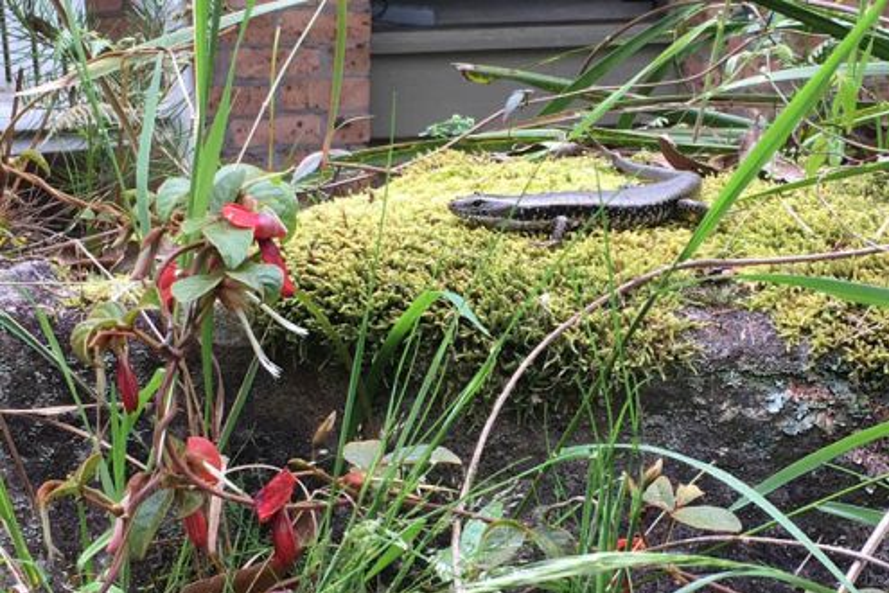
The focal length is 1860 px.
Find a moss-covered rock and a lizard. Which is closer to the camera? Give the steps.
Moss-covered rock: at (595, 261), depth ≈ 129.1 cm
Lizard: at (589, 203), depth ≈ 143.9 cm
Comparison: 129.1 < 143.9
Closer: moss-covered rock
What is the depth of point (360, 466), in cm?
107.9
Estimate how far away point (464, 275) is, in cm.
126.0
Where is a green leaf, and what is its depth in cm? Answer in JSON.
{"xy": [148, 522], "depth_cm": 103.7}
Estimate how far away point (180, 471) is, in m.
1.021
